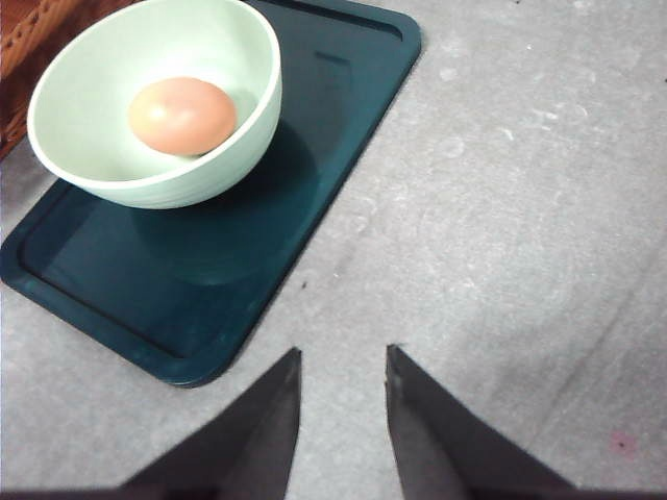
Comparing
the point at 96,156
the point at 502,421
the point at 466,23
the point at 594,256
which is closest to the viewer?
the point at 502,421

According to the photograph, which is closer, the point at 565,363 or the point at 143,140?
the point at 565,363

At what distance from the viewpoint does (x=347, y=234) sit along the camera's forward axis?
0.839 ft

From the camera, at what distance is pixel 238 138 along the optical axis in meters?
0.216

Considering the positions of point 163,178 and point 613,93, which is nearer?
point 163,178

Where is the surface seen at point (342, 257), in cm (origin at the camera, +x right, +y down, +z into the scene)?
(0.0, 0.5, 25.0)

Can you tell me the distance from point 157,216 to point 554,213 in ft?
0.719

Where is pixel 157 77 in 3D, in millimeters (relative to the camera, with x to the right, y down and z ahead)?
(-112, -104, 288)

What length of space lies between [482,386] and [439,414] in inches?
5.36

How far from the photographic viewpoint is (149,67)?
11.18 inches

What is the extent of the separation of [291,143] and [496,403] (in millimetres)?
181

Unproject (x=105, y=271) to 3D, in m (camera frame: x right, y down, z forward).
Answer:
(-0.131, 0.013, 0.263)

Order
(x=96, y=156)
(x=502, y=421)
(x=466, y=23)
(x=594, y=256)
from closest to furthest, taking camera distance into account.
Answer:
(x=502, y=421) → (x=594, y=256) → (x=96, y=156) → (x=466, y=23)

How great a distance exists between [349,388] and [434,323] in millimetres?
51

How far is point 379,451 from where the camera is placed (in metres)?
0.207

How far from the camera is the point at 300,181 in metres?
0.270

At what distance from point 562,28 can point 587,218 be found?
137 mm

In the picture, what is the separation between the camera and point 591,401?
0.670ft

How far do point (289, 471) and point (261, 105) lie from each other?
167mm

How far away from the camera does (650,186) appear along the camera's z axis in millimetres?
244

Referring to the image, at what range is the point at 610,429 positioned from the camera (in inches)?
7.82

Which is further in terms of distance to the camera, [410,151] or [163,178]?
[410,151]

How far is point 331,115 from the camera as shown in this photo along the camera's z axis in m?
0.288
